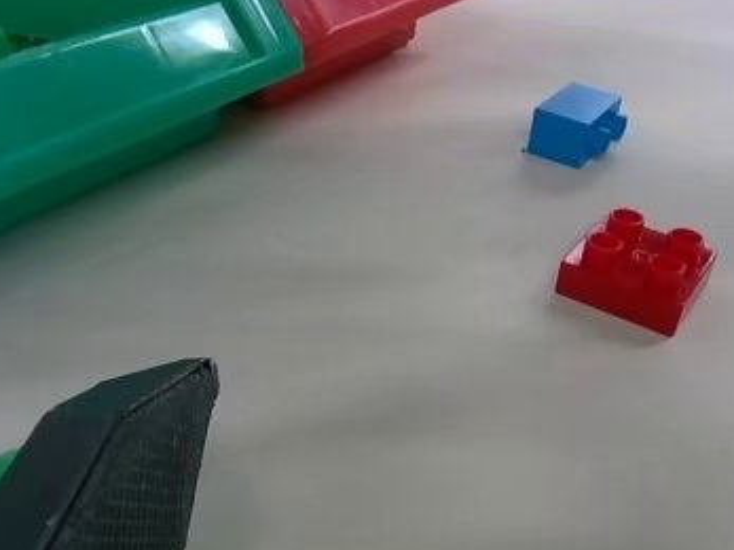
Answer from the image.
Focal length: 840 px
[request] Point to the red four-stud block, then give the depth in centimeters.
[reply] (635, 267), 20.5 centimeters
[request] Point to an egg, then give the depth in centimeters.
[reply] The camera can't see the egg from here.
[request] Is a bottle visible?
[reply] no
